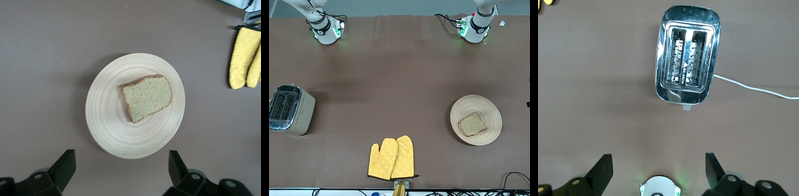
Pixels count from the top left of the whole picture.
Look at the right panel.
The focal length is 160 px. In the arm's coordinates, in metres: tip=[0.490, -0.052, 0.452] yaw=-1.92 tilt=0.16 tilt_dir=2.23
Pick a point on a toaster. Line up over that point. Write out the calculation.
Toaster: at (687, 55)
Where the gripper would land: (672, 95)
Gap right in the image ≈ 0.038 m
Gap up in the image ≈ 0.104 m
Image right, in the arm's axes = (cos(yaw), sin(yaw)) = (cos(-1.92), sin(-1.92)) = (-0.342, -0.940)
Image up, in the arm's axes = (-sin(yaw), cos(yaw)) = (0.940, -0.342)
Move = gap right * image right + gap up * image up = 0.038 * (-0.342, -0.940) + 0.104 * (0.940, -0.342) = (0.085, -0.071) m
Target = tip + move = (0.490, -0.052) + (0.085, -0.071) = (0.575, -0.123) m
Length of the move = sqrt(0.085^2 + (-0.071)^2) = 0.111 m
Lined up already (within 0.02 m)? 0.111 >= 0.02, so no
